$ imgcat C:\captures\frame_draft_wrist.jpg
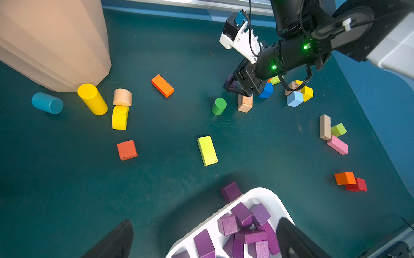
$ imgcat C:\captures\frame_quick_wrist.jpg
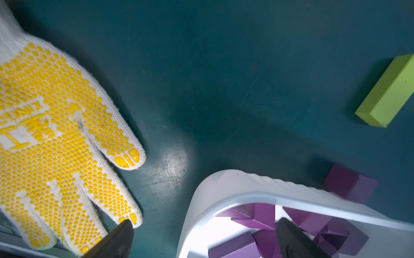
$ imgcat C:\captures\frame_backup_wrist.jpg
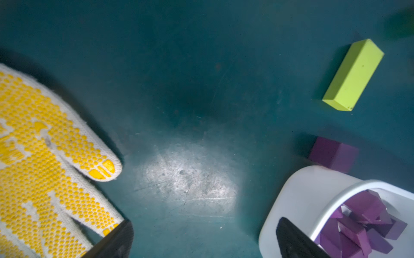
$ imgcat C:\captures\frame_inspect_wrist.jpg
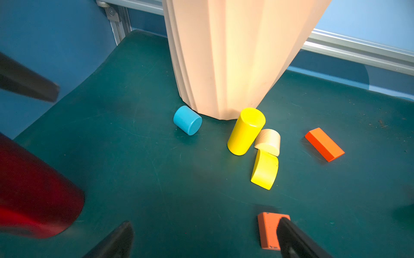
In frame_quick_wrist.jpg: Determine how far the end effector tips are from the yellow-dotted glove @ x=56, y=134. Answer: 5.6 inches
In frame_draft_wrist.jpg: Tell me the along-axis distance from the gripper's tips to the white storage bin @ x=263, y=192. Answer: 5.6 inches
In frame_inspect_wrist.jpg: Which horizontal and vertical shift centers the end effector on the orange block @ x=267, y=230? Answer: right by 2.4 inches, then down by 1.9 inches
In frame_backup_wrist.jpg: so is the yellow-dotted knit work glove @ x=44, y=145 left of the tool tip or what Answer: yep
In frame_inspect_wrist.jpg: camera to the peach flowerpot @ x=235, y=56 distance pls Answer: 5.5 inches
